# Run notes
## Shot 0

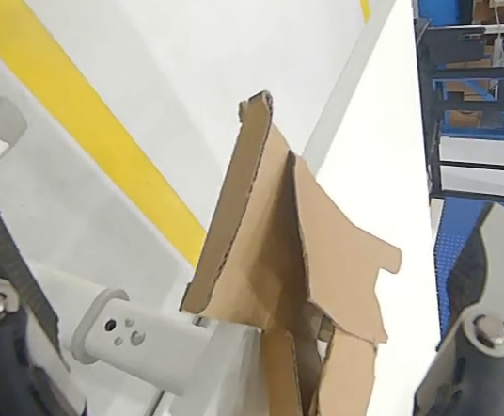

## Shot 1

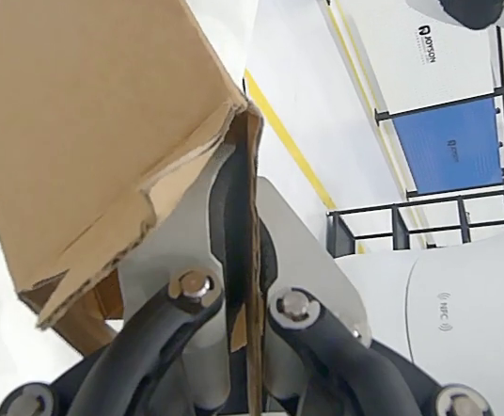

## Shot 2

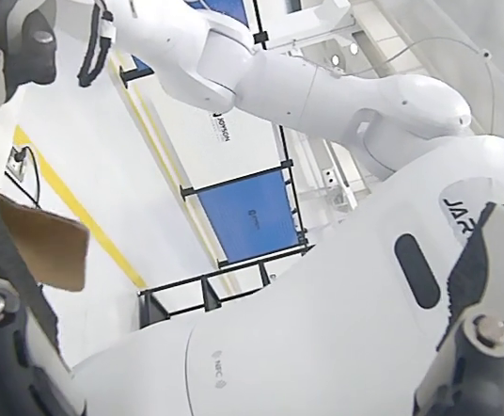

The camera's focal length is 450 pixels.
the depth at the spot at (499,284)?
approximately 0.10 meters
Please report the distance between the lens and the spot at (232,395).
approximately 0.46 meters
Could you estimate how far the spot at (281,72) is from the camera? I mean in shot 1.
approximately 2.33 meters
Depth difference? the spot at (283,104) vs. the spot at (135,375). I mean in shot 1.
approximately 2.22 meters
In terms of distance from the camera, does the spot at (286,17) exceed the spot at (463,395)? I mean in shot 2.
yes
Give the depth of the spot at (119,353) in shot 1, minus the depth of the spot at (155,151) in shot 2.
-3.79 meters
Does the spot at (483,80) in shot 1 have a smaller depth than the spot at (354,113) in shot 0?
no
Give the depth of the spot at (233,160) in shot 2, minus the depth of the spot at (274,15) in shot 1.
1.71 meters
